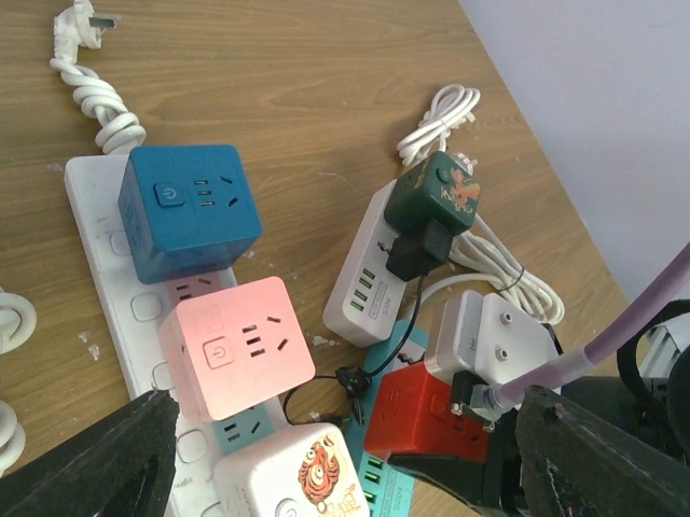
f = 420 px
Q: Tap the pink cube near (231, 345) on its side farthest from the long white strip. Does it scoot right or left as the camera sees it?
A. right B. left
A: B
Q: Setting something down next to the long white strip but not between the pink cube near (231, 345) and the long white strip, which side of the long white strip should it go, left or right?
A. right B. left
A: B
Q: Viewed from the camera, which direction does the green cube near (438, 194) move if it trades places with the white cube near (302, 475): right or left?
A. right B. left
A: B
Q: If the goal is to get the blue cube near (192, 210) farther from the photo's vertical midline, should I tap its left or right side?
A. right B. left
A: A
Q: If a sensor reports each object's distance from the lens in meters, which reading would be higher, the green cube near (438, 194) or the blue cube near (192, 210)?
A. the blue cube B. the green cube
A: B
Q: Cropping in from just one edge, from which edge, top or bottom, would the white cube near (302, 475) survive longer than the long white strip?
A. bottom B. top
A: B
